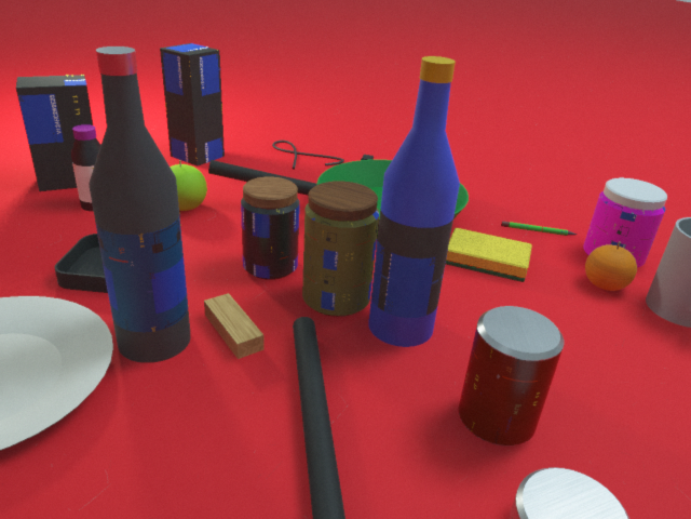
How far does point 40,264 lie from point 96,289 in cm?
10.7

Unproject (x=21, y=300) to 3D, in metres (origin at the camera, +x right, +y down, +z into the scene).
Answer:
(-0.362, 0.045, 0.639)

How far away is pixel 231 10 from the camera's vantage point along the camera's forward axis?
8.801 ft

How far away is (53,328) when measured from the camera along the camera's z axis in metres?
0.61

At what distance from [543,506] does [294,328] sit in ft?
1.00

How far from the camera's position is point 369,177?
3.287ft

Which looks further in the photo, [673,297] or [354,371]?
[673,297]

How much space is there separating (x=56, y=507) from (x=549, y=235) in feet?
2.44

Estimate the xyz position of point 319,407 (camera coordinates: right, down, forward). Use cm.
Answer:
(-2.4, 13.3, 51.8)

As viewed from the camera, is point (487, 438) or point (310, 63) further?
point (310, 63)

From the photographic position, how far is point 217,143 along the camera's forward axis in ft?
3.50

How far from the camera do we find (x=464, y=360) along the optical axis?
62.5cm

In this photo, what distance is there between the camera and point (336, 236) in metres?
0.62

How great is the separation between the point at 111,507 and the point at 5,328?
0.897ft

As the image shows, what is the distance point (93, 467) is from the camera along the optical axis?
1.566 ft

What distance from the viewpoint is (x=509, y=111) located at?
149.1 cm

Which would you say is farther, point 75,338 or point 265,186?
point 265,186
